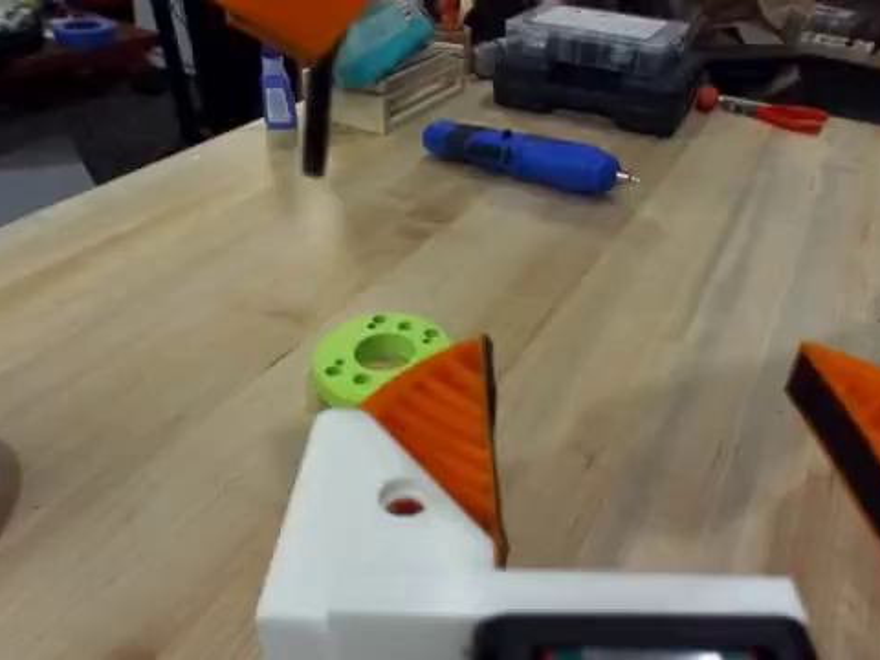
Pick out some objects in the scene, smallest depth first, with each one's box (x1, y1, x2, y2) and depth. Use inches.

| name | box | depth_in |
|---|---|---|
| lime green ring | [312, 314, 451, 407] | 16.9 |
| blue electric screwdriver | [424, 121, 636, 194] | 24.9 |
| small blue bottle | [260, 46, 297, 148] | 29.4 |
| teal plastic object | [334, 0, 433, 88] | 30.0 |
| black plastic case | [493, 53, 704, 138] | 30.1 |
| red-handled pliers | [697, 84, 829, 136] | 32.9 |
| wooden crate | [332, 42, 466, 134] | 33.0 |
| blue tape roll | [50, 15, 117, 50] | 52.9 |

